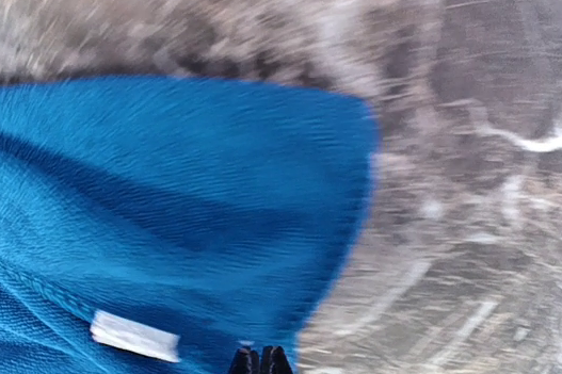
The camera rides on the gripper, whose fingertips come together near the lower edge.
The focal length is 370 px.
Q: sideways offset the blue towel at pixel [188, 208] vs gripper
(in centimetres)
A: left 1.9 centimetres
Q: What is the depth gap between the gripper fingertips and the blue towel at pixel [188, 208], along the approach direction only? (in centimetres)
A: approximately 2.2 centimetres
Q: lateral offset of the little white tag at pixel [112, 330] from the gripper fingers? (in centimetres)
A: left 4.5 centimetres
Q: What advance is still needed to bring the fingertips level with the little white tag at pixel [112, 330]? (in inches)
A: approximately 0.3 inches
